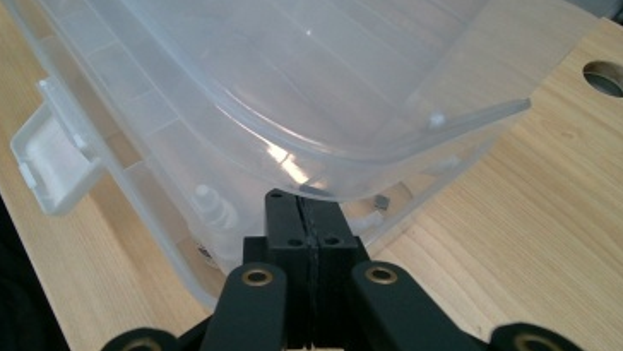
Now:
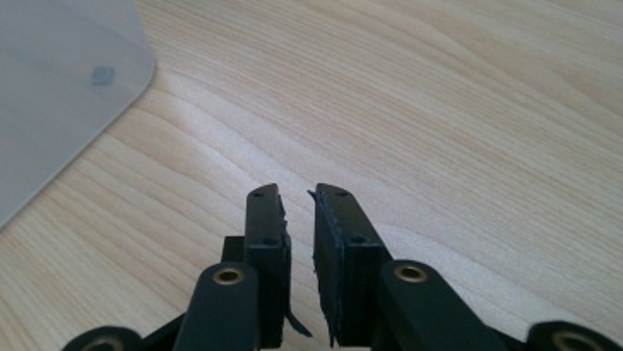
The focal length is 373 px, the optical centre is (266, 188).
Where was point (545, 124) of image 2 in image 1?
out of view
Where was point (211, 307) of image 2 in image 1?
on the gripper
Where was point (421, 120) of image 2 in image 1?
[593, 305]
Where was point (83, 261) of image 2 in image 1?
hidden
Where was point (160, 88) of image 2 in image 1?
[419, 224]
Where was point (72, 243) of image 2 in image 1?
hidden
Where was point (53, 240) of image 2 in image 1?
hidden
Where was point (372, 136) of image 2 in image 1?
[558, 305]
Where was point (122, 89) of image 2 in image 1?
[396, 218]
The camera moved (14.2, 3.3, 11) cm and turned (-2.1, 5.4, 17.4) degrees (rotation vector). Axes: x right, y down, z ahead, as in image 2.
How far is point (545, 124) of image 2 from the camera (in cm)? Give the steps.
In image 1: out of view, so can't triangulate
Depth ≈ 15.9 cm
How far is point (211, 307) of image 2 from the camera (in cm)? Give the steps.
In image 1: it moves with the camera, so can't triangulate
Depth ≈ 6.1 cm
